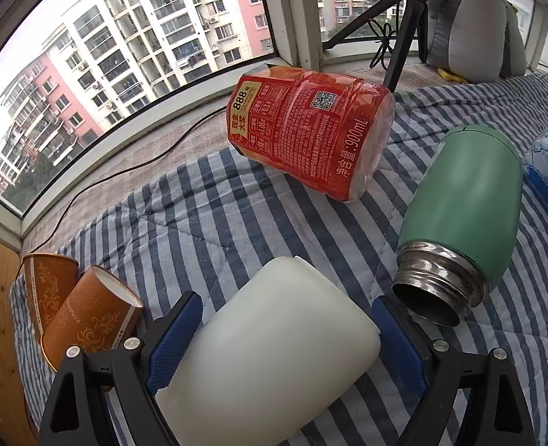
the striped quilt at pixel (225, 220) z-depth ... 17.9 centimeters
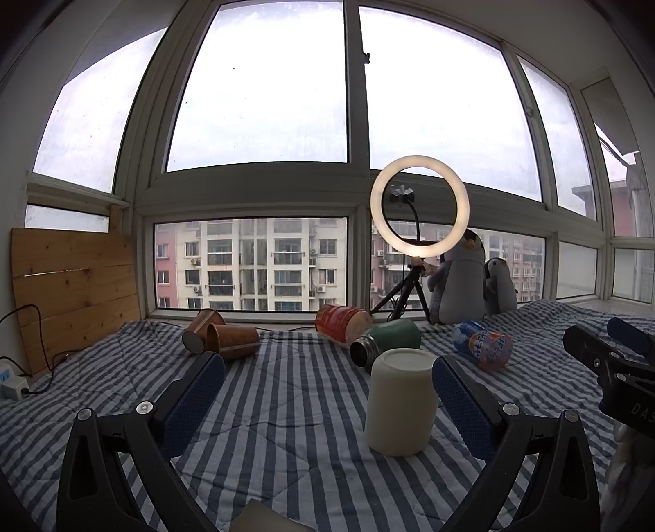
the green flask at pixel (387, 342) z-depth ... 39.8 centimeters
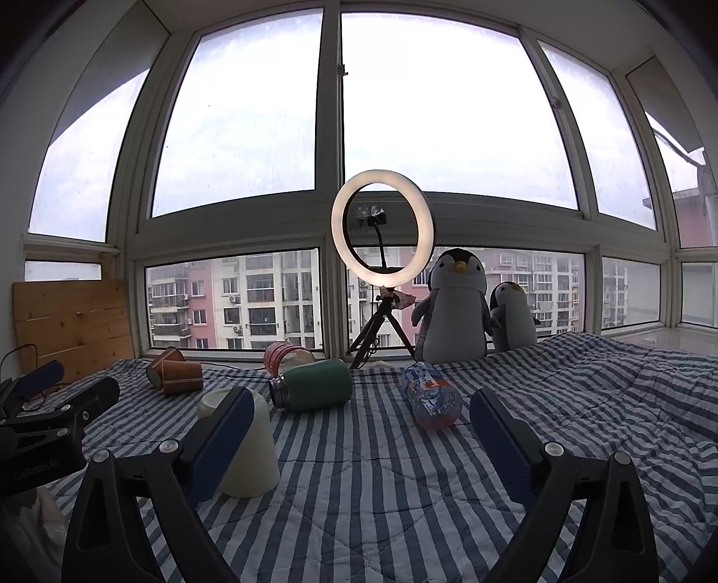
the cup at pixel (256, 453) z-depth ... 21.7 centimeters
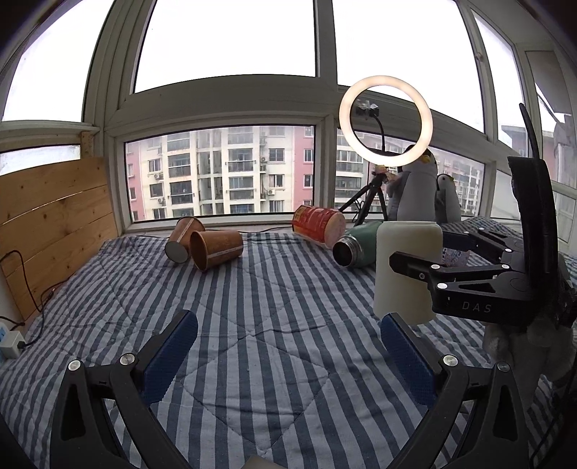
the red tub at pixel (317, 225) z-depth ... 45.7 centimeters
